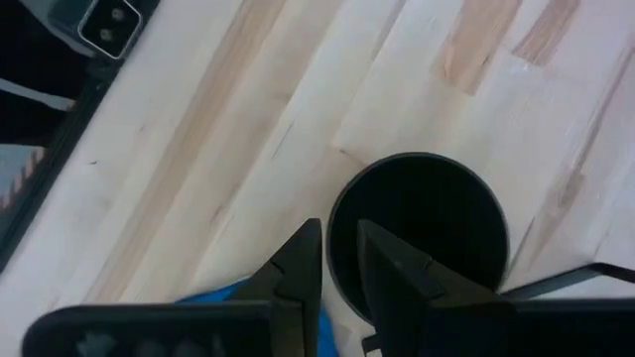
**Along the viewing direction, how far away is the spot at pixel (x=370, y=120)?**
around 268mm

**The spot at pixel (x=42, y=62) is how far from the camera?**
around 270mm

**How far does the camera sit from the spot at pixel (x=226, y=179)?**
around 266mm

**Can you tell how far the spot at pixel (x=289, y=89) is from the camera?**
around 270mm

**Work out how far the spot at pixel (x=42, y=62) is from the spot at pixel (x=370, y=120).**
around 281mm

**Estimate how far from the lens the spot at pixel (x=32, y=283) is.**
around 262mm

